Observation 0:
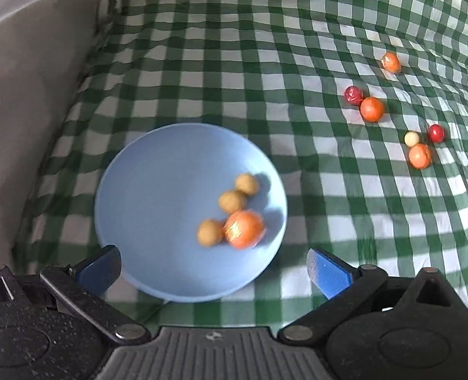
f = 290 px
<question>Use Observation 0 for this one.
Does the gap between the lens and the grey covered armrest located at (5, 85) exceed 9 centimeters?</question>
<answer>Yes</answer>
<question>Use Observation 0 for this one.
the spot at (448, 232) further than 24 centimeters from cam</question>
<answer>Yes</answer>
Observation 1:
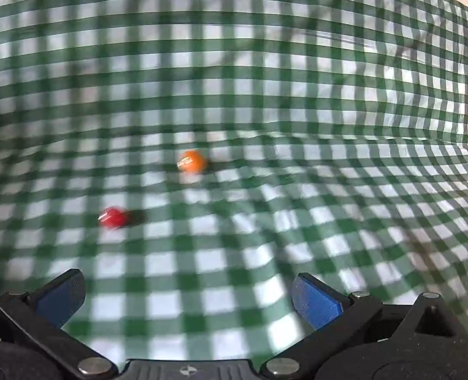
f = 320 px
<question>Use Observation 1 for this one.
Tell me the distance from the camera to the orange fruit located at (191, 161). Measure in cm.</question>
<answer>49.9 centimeters</answer>
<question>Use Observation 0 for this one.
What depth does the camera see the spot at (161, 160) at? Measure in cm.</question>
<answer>31.4 centimeters</answer>
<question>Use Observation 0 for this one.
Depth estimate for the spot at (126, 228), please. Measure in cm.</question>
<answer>27.3 centimeters</answer>
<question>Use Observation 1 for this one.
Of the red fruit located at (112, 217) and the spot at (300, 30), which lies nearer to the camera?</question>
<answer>The red fruit located at (112, 217)</answer>
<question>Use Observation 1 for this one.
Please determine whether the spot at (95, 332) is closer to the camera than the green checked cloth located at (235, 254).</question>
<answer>Yes</answer>
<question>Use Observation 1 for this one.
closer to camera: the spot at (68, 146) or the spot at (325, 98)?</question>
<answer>The spot at (68, 146)</answer>
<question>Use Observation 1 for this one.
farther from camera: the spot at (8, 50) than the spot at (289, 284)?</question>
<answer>Yes</answer>
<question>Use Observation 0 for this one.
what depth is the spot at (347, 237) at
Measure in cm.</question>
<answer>30.6 centimeters</answer>
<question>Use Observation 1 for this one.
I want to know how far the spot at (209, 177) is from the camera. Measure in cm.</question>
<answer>50.4 centimeters</answer>
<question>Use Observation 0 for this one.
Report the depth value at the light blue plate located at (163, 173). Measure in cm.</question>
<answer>31.0 centimeters</answer>
